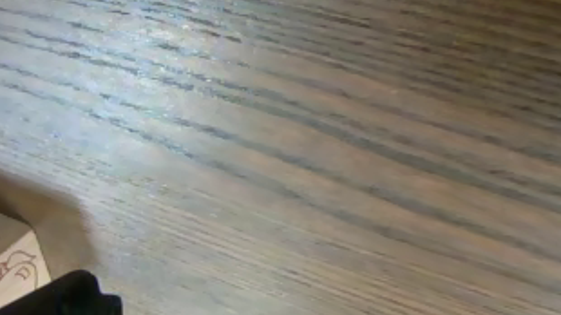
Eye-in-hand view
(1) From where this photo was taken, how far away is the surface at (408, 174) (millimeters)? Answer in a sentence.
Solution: That's 115 mm.
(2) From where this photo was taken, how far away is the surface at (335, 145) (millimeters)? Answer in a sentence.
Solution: That's 120 mm.
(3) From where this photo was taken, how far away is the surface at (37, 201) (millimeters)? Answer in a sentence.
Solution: That's 191 mm.
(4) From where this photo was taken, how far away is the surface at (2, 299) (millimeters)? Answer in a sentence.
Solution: That's 201 mm.
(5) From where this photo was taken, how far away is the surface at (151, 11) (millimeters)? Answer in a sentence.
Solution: That's 124 mm.
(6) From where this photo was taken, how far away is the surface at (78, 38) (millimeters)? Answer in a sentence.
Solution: That's 140 mm.
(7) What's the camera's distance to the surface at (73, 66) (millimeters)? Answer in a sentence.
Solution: I'd say 146 mm.
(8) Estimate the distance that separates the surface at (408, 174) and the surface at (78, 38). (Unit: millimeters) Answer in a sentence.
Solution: I'd say 80 mm.
